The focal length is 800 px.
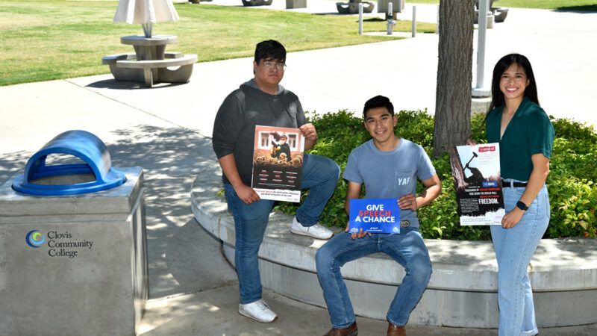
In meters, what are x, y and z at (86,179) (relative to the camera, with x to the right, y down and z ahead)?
(-1.50, 0.08, 5.66)

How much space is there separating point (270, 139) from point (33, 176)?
1.68 m

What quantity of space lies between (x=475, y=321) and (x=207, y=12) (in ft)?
105

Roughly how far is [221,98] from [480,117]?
20.7 ft

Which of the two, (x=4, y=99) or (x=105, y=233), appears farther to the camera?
(x=4, y=99)

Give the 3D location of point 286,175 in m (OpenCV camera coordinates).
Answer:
(-0.08, 0.05, 5.24)

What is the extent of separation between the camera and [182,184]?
878 centimetres

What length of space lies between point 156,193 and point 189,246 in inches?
63.4

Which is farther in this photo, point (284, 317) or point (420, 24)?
point (420, 24)

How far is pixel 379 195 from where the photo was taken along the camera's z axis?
508 centimetres

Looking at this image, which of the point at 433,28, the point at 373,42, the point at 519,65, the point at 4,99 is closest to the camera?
the point at 519,65

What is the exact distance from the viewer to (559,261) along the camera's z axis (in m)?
5.00

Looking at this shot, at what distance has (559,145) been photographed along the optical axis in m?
7.43

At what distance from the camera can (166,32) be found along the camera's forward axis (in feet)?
88.9

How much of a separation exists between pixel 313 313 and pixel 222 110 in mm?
1545

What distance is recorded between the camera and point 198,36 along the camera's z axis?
2636cm

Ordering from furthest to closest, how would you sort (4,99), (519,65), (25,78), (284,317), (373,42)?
(373,42) → (25,78) → (4,99) → (284,317) → (519,65)

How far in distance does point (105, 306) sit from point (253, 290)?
98cm

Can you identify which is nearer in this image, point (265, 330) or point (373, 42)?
point (265, 330)

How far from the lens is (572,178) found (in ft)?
20.3

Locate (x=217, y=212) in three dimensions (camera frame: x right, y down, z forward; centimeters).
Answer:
(-63, 35, 624)

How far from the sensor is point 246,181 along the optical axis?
5328mm

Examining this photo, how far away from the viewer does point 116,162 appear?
9.84 metres
